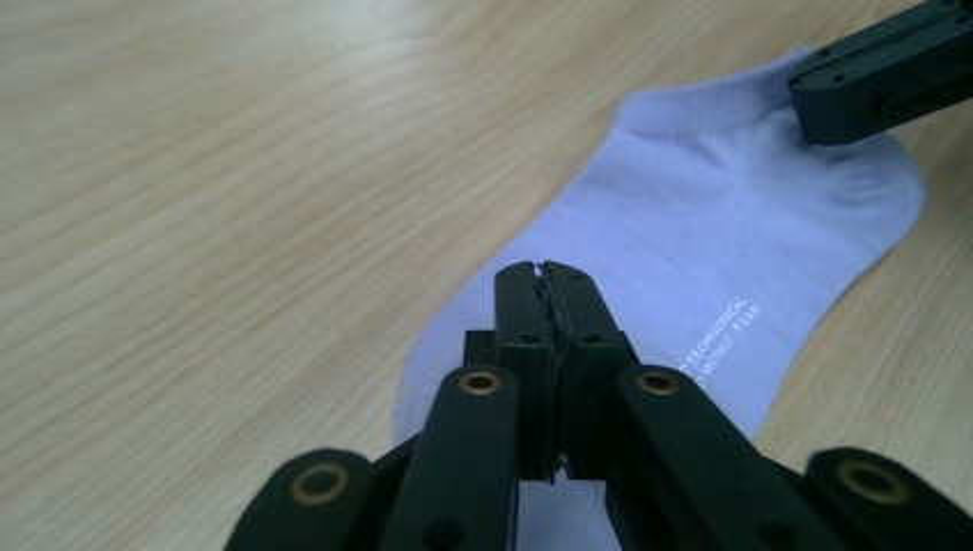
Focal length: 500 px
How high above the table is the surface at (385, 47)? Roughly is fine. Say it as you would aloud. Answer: zero centimetres
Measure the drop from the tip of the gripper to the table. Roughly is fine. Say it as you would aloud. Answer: three centimetres
